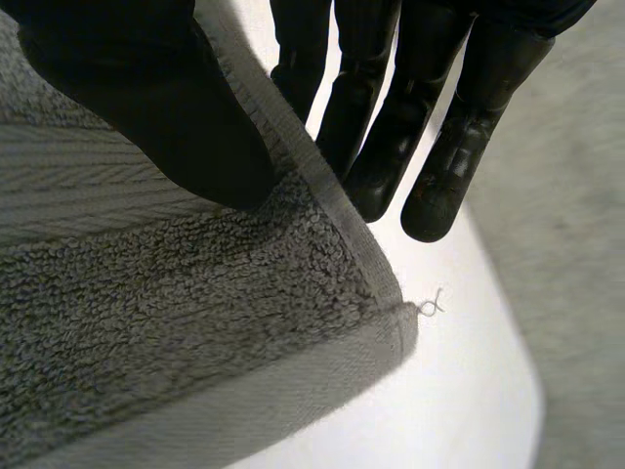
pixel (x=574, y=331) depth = 21.0 inches
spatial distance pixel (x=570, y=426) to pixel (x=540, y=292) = 8.1 inches
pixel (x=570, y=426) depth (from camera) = 22.0 inches
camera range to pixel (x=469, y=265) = 20.9 inches
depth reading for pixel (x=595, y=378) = 20.8 inches
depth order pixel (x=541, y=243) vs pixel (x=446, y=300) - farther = pixel (x=541, y=243)
